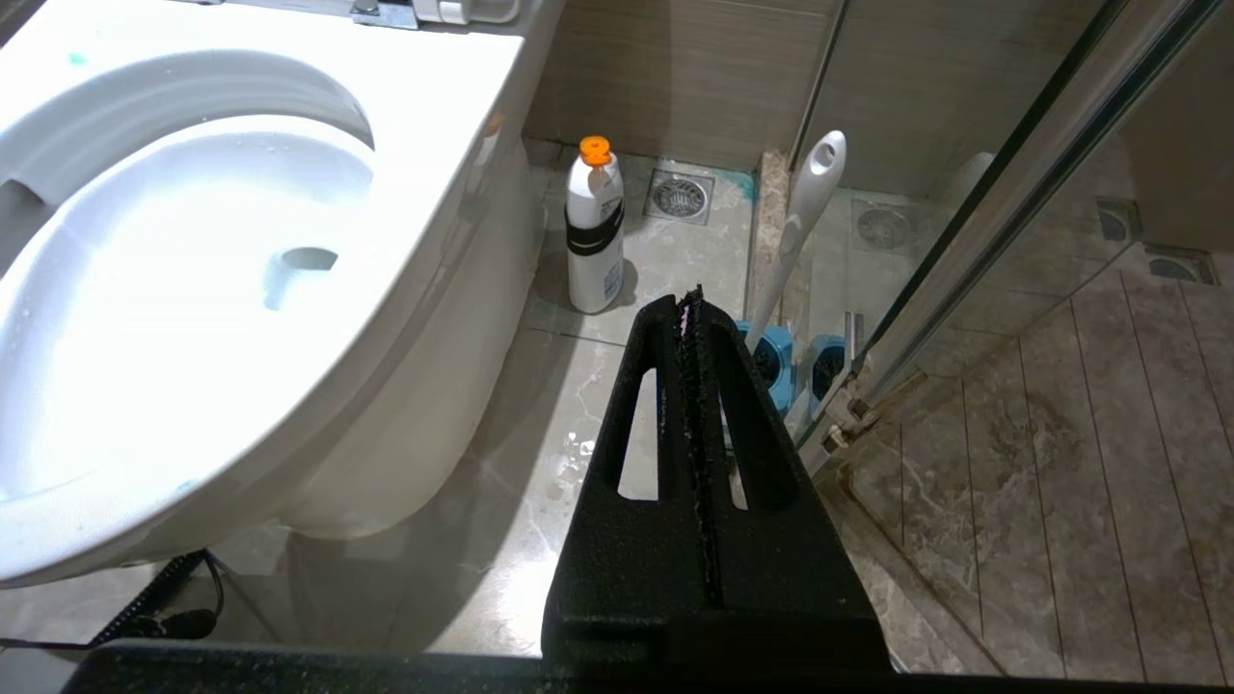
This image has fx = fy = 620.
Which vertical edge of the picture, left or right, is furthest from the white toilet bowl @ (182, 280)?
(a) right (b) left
(a)

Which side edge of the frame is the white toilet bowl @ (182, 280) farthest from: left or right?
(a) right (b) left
(a)

